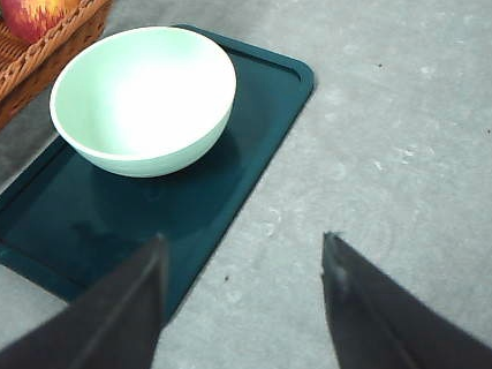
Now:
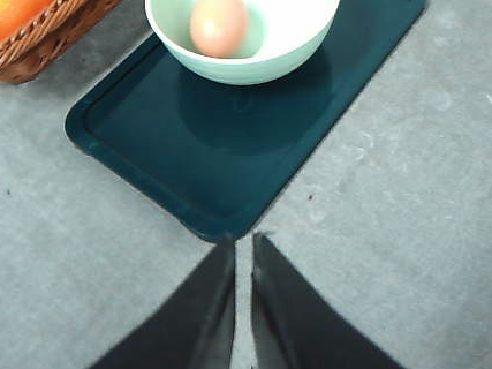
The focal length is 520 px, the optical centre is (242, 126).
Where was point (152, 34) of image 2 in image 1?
[58, 136]
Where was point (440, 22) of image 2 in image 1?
[329, 99]
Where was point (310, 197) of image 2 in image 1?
[226, 278]
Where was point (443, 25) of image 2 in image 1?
[331, 102]
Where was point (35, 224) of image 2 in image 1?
out of view
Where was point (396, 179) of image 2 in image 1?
[305, 250]
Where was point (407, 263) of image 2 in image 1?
[321, 331]
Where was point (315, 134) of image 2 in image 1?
[225, 215]
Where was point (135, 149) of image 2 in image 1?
[48, 252]
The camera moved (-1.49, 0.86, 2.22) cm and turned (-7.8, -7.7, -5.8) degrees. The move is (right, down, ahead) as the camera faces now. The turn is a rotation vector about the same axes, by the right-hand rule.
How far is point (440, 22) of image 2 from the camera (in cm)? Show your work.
Same point in image 1: (329, 99)
Lens distortion: small
Without the rotation = (329, 99) rotated by (7.8, 7.7, 5.8) degrees = (411, 38)
Parallax in x = 411 − 440 = -29 px
Pixels from centre = 411 − 242 = 169 px
Depth = (focal length × move right − pixels from centre × move ahead) ÷ parallax = (520 × (-1.49) − 169 × 2.22) ÷ (-29) = (-774.8 − 375.18) ÷ (-29) = -1149.98 ÷ (-29) = 39.7 cm
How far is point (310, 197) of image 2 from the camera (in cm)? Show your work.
Same point in image 1: (226, 278)
Lens distortion: small
Without the rotation = (226, 278) rotated by (7.8, 7.7, 5.8) degrees = (284, 205)
Parallax in x = 284 − 310 = -26 px
Pixels from centre = 284 − 242 = 42 px
Depth = (focal length × move right − pixels from centre × move ahead) ÷ parallax = (520 × (-1.49) − 42 × 2.22) ÷ (-26) = (-774.8 − 93.24) ÷ (-26) = -868.04 ÷ (-26) = 33.4 cm
